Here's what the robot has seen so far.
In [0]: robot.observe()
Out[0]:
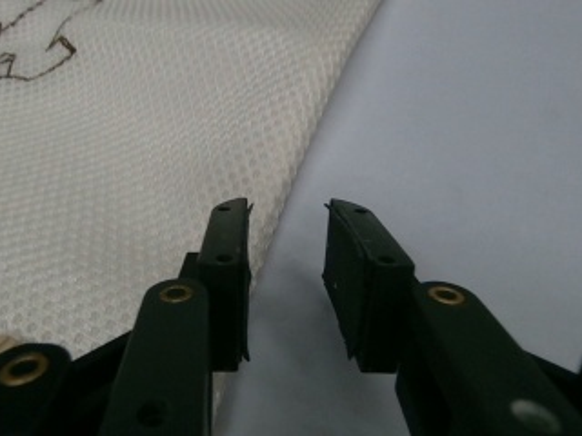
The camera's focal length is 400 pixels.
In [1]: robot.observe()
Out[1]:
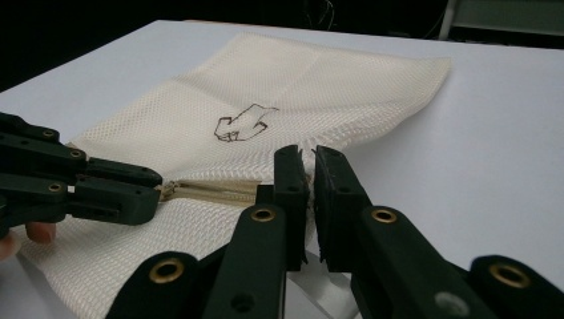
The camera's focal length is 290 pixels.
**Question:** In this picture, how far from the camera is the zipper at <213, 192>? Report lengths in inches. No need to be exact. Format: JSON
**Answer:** {"estimate_in": 7}

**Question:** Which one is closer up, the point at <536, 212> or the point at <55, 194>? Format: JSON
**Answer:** {"estimate": "point at <55, 194>"}

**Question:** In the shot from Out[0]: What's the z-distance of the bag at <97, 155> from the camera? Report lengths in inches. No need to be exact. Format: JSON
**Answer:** {"estimate_in": 6}

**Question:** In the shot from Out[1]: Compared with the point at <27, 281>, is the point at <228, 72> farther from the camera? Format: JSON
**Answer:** {"estimate": true}

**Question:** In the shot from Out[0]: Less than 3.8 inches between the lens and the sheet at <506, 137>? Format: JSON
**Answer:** {"estimate": false}

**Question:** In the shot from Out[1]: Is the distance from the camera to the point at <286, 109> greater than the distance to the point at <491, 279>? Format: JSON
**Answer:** {"estimate": true}

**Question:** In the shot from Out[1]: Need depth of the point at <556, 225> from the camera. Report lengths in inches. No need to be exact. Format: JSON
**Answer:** {"estimate_in": 7}

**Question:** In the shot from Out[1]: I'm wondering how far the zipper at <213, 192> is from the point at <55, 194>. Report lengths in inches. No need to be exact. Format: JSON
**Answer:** {"estimate_in": 3}

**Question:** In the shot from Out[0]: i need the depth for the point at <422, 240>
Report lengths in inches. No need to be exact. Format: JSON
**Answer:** {"estimate_in": 5}

